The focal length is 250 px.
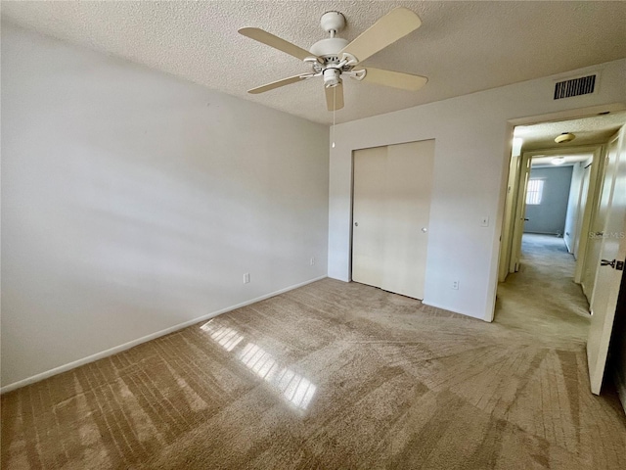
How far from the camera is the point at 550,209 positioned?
8852 mm

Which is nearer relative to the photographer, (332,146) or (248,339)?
(248,339)

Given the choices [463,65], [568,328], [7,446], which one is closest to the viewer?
[7,446]

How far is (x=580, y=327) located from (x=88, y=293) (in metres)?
4.72

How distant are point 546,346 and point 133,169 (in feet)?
13.3

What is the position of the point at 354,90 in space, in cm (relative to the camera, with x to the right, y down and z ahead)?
(43, -148, 258)

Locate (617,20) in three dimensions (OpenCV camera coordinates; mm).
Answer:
(1848, -1302, 1531)

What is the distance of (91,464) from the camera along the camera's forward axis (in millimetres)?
1315

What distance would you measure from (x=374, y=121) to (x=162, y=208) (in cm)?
286

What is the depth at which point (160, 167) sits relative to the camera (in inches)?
92.5

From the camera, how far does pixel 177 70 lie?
7.33 ft

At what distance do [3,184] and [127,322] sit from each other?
52.4 inches

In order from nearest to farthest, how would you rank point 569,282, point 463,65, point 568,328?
point 463,65
point 568,328
point 569,282

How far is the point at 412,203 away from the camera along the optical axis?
11.1 feet

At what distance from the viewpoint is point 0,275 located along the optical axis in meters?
1.71

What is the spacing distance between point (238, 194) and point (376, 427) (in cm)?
252

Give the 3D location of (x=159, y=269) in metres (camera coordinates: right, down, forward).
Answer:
(-1.47, 0.33, 2.43)

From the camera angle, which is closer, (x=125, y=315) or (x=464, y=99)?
(x=125, y=315)

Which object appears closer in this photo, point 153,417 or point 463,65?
point 153,417

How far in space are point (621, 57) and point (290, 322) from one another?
143 inches

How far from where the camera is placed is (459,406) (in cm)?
167

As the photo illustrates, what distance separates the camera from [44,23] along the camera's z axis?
1.64 metres

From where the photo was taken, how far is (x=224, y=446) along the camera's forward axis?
1407 millimetres
